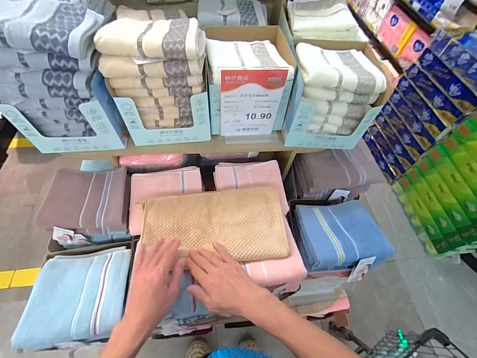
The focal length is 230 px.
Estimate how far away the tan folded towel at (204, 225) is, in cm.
56.6
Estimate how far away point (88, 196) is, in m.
0.56
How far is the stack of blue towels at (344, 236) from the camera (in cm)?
59.8
